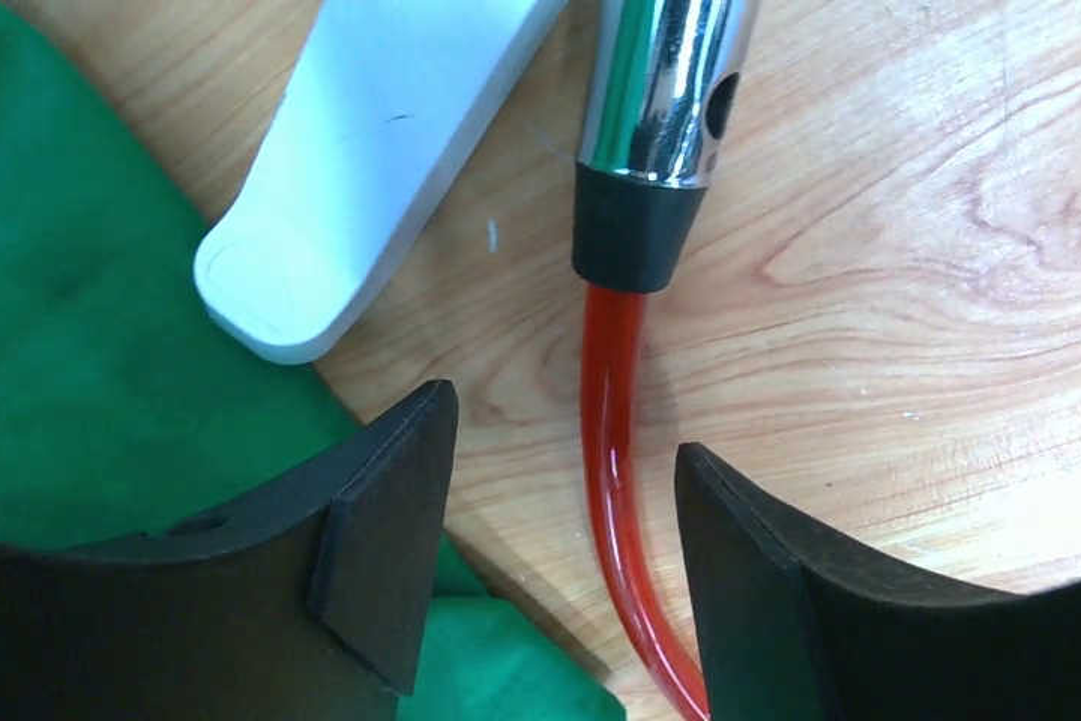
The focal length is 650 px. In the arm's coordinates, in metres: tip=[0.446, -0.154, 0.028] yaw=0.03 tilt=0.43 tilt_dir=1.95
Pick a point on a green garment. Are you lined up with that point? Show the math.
Green garment: pixel (102, 419)
Going straight down, the gripper lands at: (563, 420)
Error right in the image: about -0.089 m
Error up in the image: about 0.015 m
Image right, in the arm's axes = (cos(yaw), sin(yaw)) = (cos(0.03), sin(0.03)) = (1.000, 0.030)
Image up, in the arm's axes = (-sin(yaw), cos(yaw)) = (-0.030, 1.000)
Move = error right * image right + error up * image up = -0.089 * (1.000, 0.030) + 0.015 * (-0.030, 1.000) = (-0.089, 0.012) m
Target = tip + move = (0.446, -0.154) + (-0.089, 0.012) = (0.357, -0.142) m
Length of the move = sqrt((-0.089)^2 + 0.012^2) = 0.090 m
Lined up (within 0.02 m)? 0.090 >= 0.02, so no
